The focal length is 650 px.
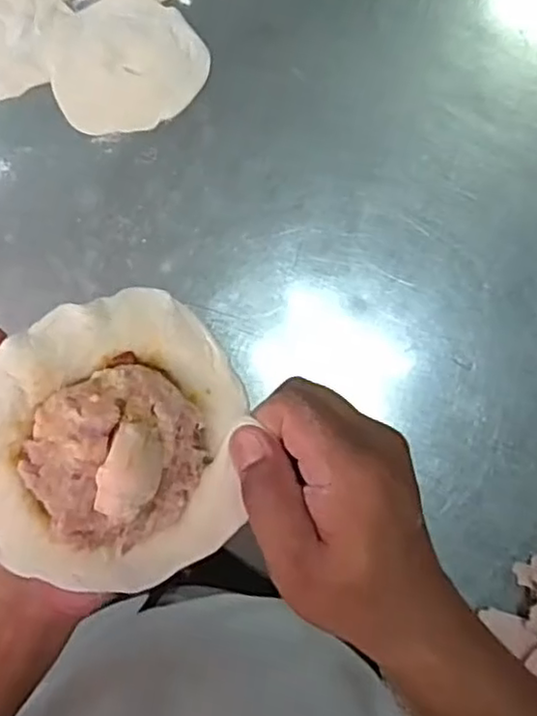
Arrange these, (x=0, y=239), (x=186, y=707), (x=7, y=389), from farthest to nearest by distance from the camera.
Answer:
1. (x=0, y=239)
2. (x=186, y=707)
3. (x=7, y=389)

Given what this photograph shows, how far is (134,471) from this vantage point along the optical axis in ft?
0.929

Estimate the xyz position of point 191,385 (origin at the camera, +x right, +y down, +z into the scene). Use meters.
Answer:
(-0.038, 0.012, 0.316)

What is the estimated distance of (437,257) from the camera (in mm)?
600

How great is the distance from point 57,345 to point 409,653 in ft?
0.665

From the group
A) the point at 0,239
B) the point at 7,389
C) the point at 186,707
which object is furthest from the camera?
the point at 0,239

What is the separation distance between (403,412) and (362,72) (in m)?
0.322

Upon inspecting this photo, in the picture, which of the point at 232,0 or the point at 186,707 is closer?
the point at 186,707

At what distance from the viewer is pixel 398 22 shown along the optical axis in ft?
2.020

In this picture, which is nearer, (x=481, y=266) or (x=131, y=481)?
(x=131, y=481)

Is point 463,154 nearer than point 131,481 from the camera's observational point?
No

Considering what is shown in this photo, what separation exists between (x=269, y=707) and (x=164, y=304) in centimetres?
22.3

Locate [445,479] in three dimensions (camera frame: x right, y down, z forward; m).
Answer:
(0.146, 0.097, 0.583)

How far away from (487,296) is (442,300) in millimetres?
40

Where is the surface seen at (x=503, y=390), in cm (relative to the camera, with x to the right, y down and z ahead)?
(20.0, 2.4, 59.0)

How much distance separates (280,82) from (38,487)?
0.464 m

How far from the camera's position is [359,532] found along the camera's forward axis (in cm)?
28.2

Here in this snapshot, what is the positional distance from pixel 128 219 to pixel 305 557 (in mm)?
391

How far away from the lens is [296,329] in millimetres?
587

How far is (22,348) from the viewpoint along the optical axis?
27.9 centimetres

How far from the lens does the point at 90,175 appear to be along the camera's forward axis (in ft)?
1.910

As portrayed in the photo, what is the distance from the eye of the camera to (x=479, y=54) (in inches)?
24.42

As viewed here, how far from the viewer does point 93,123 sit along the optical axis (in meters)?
0.586
